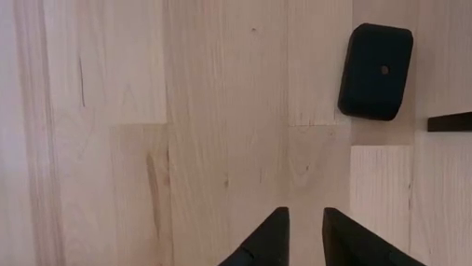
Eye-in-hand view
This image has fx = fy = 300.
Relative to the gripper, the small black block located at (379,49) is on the right.
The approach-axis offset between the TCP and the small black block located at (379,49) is 0.120 m.
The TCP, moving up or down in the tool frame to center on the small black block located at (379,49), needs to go 0.060 m up.
